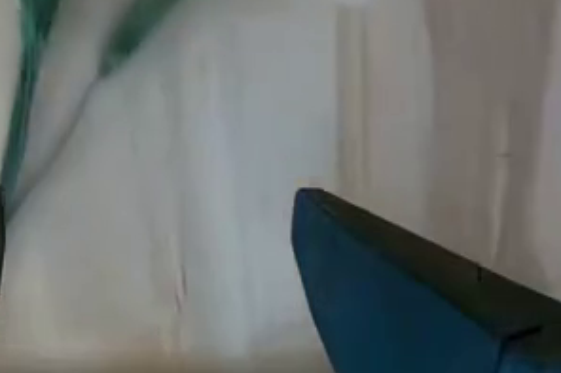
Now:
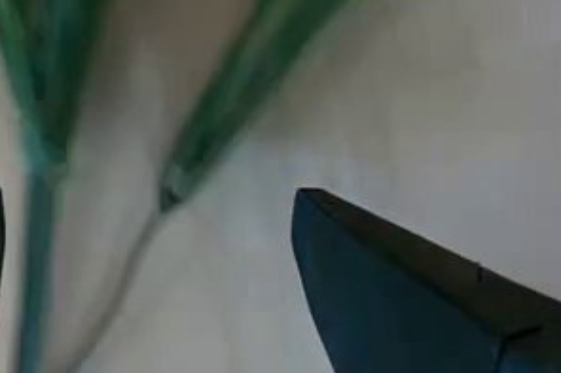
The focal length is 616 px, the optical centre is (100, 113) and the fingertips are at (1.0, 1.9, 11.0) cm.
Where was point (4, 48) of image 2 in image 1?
out of view
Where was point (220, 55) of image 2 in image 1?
out of view
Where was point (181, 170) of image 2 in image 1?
[114, 51]
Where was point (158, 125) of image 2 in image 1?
[103, 18]
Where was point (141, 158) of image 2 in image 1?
[91, 38]
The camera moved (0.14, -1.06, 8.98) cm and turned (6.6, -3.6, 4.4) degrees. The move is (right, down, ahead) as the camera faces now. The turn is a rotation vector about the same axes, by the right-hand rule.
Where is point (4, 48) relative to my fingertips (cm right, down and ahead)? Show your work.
Match in image 1: out of view, so can't triangulate
Estimated depth ≈ 13.2 cm
Right of the camera = (x - centre x) × depth / focal length = (4 - 100) × 13.2 / 616 = -2.1 cm
Down from the camera = (y - centre y) × depth / focal length = (48 - 113) × 13.2 / 616 = -1.4 cm
From the fingertips = (right, down, depth) - fingertips = (-2.1, -1.4, 13.2) - (1.0, 1.9, 11.0) = (-3.1, -3.3, 2.2) cm
Between the fingers? no
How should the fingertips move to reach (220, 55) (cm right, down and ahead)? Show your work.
Match in image 1: out of view, so can't triangulate
Estimated depth ≈ 12.5 cm
Right of the camera = (x - centre x) × depth / focal length = (220 - 100) × 12.5 / 616 = 2.4 cm
Down from the camera = (y - centre y) × depth / focal length = (55 - 113) × 12.5 / 616 = -1.2 cm
From the fingertips = (right, down, depth) - fingertips = (2.4, -1.2, 12.5) - (1.0, 1.9, 11.0) = (1.4, -3.1, 1.5) cm
Between the fingers? no
